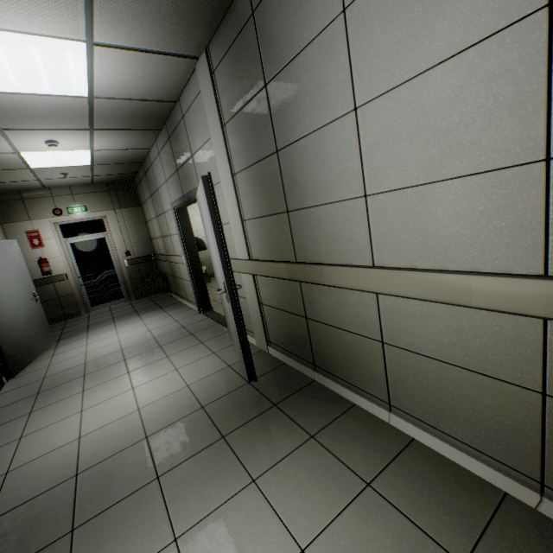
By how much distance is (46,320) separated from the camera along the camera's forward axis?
5.26 m

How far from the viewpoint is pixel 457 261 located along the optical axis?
1.35m

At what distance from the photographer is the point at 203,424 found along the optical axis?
2371 mm

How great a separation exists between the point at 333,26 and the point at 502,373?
6.69 ft

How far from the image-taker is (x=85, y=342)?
512cm

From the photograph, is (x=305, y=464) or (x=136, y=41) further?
(x=136, y=41)

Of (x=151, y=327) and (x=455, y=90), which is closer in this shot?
(x=455, y=90)

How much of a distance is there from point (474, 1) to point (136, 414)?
11.8 feet

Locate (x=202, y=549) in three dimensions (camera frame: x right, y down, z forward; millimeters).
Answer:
(-386, 1429, 1444)

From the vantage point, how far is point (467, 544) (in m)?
1.26

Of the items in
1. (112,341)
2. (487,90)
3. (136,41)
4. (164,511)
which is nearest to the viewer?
(487,90)

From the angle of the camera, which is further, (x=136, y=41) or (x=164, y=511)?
(x=136, y=41)

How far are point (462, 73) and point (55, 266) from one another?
28.6 ft

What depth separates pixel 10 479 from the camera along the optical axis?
2.18 m

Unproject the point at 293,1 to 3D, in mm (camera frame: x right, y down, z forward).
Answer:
(106, -1724, 1732)

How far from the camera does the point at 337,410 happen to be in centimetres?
224

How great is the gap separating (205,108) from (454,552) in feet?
12.8

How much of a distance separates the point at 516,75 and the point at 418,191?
525 mm

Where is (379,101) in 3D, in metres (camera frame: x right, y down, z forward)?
(0.54, -0.92, 1.46)

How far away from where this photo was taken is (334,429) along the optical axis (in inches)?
81.1

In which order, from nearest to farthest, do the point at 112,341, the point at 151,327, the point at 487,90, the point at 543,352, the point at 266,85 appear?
1. the point at 487,90
2. the point at 543,352
3. the point at 266,85
4. the point at 112,341
5. the point at 151,327

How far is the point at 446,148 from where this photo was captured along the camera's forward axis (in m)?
1.26

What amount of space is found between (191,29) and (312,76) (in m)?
1.44
